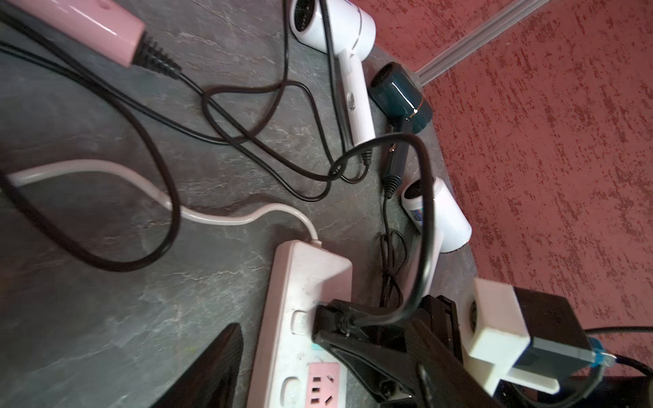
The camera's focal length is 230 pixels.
(1) Relative to the camera, is pixel x=151, y=337 nearer than pixel x=580, y=296? Answer yes or no.
Solution: yes
(2) Relative to the camera, is pixel x=108, y=349 nearer than pixel x=458, y=239? Answer yes or no.
Solution: yes
(3) From this vantage point, how far off is pixel x=110, y=72? Give it in metres. Digits only.
Solution: 0.164
